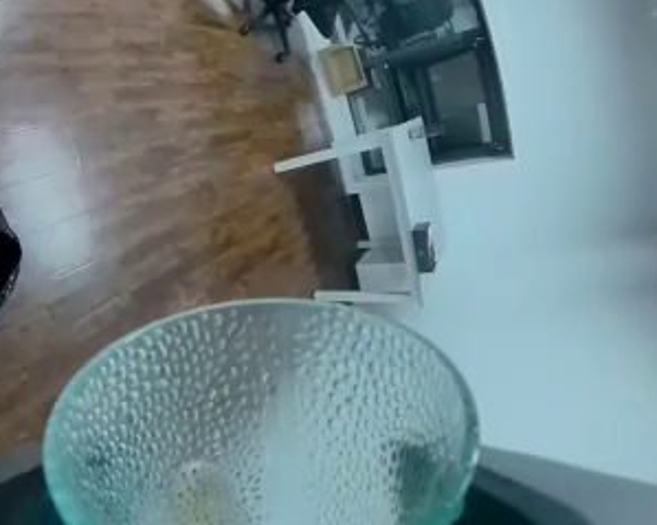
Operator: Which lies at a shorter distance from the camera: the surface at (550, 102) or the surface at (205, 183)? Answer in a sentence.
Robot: It looks like the surface at (205, 183) is nearer.
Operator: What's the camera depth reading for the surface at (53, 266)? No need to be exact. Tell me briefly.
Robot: Around 0.7m.
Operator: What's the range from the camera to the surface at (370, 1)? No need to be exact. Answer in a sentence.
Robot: The camera is 2.0m from the surface at (370, 1).
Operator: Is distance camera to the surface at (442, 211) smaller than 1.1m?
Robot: No.
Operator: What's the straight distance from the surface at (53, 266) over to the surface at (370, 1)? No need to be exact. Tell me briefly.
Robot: roughly 2.5m
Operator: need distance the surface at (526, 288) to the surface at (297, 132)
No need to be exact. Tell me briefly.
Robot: Somewhere around 1.6m.
